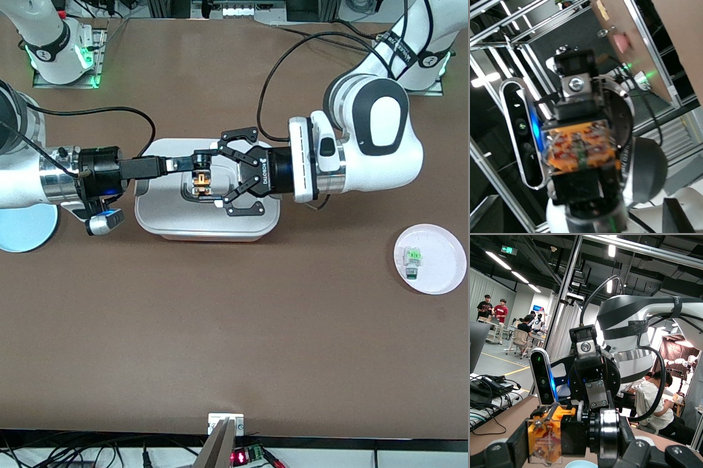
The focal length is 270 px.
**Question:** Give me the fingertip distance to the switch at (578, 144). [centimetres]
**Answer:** 5.4 centimetres

